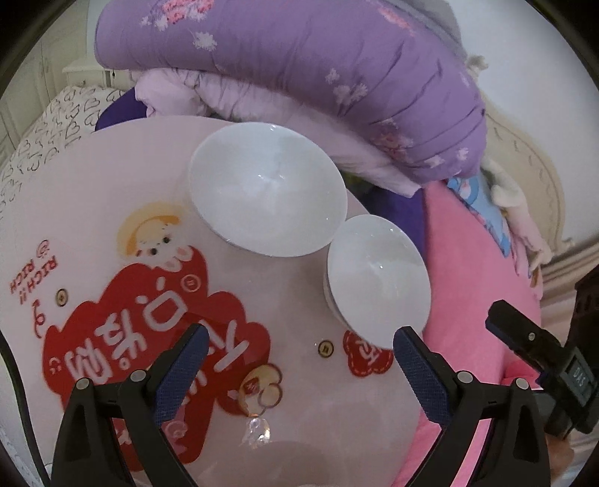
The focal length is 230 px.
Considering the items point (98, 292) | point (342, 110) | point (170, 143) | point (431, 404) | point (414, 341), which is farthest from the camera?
point (342, 110)

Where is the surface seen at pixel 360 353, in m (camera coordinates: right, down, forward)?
(0.072, 0.111, 0.264)

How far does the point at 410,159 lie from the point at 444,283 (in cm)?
37.4

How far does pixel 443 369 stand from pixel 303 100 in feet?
1.906

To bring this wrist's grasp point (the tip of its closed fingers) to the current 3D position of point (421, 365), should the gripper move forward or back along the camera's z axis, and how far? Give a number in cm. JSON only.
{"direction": "back", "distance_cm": 5.2}

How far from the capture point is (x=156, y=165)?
248mm

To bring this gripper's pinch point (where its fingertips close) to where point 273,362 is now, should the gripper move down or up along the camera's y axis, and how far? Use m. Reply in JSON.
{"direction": "down", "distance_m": 0.068}

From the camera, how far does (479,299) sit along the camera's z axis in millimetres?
693

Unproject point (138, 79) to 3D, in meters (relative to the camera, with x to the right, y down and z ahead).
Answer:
(-0.421, -0.469, 0.396)

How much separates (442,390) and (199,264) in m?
0.229

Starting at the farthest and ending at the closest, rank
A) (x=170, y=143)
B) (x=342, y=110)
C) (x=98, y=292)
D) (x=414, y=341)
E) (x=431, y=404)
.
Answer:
(x=342, y=110), (x=170, y=143), (x=98, y=292), (x=414, y=341), (x=431, y=404)

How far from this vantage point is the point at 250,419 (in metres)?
0.195

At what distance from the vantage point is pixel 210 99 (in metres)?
0.506

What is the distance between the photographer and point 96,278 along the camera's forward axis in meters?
0.183

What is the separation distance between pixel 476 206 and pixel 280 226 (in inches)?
39.50

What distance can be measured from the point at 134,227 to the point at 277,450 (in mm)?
277

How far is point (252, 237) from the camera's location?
249mm

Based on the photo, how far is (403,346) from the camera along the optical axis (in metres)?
0.096

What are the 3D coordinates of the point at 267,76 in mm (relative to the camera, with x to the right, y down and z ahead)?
(-63, -369, 388)

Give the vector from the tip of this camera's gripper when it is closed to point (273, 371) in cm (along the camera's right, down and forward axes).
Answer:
(-2.5, 7.7, 9.1)

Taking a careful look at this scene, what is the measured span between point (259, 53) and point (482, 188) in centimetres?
106.1

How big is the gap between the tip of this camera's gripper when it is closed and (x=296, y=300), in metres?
0.127

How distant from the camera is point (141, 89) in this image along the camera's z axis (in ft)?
1.328

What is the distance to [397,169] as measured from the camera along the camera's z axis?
0.594 metres

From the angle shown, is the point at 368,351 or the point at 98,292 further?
the point at 368,351

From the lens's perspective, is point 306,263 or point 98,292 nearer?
point 98,292

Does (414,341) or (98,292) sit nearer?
(414,341)
